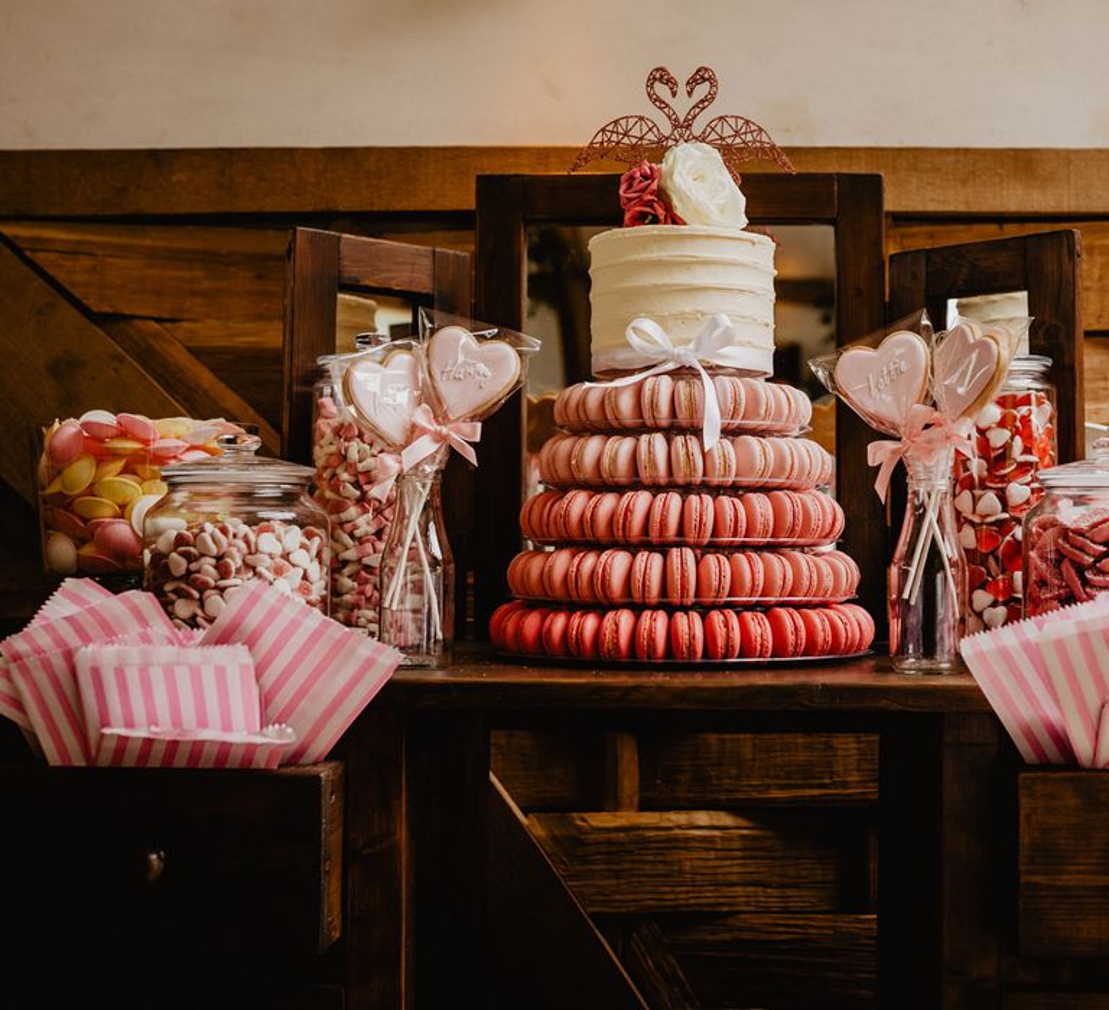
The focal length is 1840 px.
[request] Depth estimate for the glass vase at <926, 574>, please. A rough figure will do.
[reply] 1.5 m
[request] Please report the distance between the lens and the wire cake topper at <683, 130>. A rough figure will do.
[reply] 1.7 m
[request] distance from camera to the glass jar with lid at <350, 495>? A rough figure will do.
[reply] 1.6 m
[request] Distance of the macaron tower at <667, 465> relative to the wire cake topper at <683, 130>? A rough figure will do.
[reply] 0.4 m
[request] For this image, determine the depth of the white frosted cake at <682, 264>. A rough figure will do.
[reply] 1.5 m
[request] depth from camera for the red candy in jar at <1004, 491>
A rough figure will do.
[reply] 1.5 m
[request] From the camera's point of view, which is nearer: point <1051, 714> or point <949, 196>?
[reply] Point <1051, 714>
